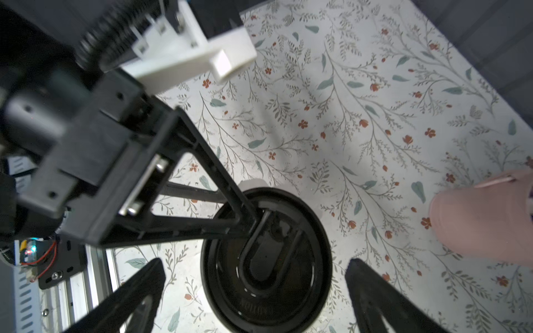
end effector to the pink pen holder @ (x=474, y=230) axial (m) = 0.10
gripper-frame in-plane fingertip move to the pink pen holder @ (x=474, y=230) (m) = right by 0.26; down by 0.08
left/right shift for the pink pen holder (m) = right by 0.26
